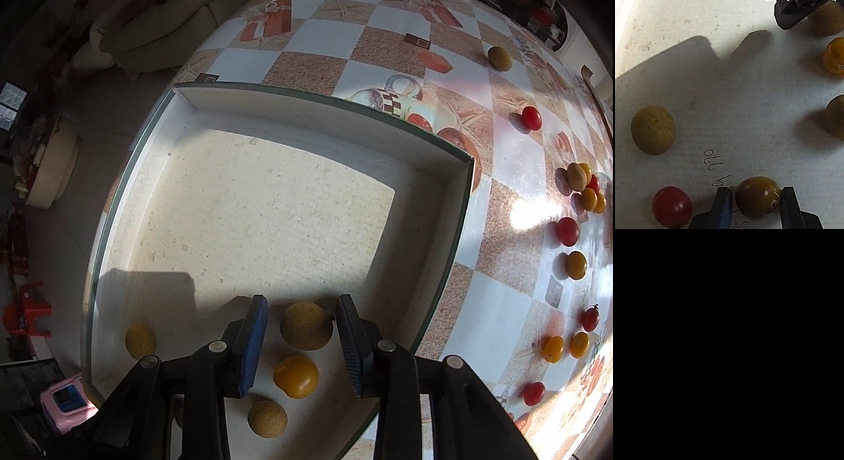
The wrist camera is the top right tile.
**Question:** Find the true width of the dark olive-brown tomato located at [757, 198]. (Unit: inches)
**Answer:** About 0.9 inches.

